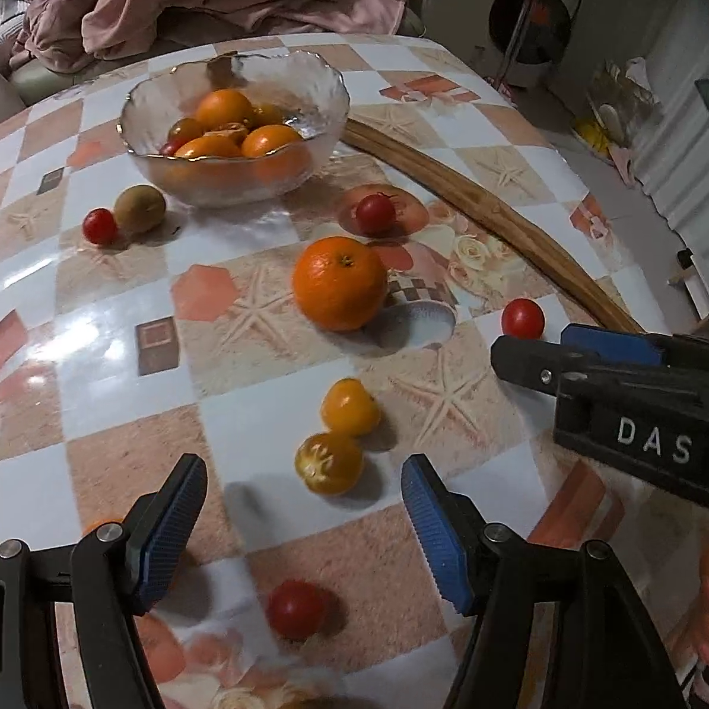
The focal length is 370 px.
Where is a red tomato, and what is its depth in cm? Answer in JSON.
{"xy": [522, 319], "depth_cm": 14.4}
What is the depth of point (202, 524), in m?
0.127
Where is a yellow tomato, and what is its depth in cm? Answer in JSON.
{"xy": [327, 461], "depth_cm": 11.8}
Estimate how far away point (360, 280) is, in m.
0.132
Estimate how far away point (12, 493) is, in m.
0.123
